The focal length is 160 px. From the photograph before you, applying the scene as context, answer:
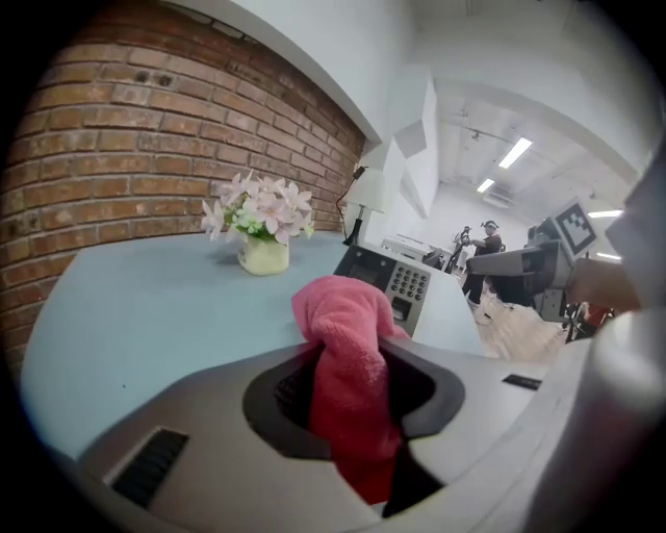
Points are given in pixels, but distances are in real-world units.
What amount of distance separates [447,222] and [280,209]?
464.1cm

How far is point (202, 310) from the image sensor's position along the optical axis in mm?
166

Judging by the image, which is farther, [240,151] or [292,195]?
[240,151]

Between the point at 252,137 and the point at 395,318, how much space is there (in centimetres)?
65.6

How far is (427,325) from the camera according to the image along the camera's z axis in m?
0.273

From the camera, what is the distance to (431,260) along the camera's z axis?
132.3cm

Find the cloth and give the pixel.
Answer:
(349,345)

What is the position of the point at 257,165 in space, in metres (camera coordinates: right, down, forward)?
(-0.299, -0.344, 0.470)

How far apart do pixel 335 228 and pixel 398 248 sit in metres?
0.599

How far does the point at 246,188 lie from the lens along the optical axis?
23.3 cm

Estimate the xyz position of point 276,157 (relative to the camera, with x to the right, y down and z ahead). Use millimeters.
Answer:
(-249, -398, 513)

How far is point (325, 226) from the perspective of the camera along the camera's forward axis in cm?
93.1

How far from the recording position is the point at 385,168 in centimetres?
88.8

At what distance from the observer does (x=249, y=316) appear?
190 millimetres

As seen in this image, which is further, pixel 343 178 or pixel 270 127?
pixel 343 178

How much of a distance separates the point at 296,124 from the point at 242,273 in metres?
0.621

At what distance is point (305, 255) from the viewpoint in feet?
1.530

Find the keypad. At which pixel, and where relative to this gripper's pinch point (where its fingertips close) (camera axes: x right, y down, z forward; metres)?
[390,282], offset (0.071, -0.019, 0.129)

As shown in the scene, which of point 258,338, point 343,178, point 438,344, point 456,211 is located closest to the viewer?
point 258,338
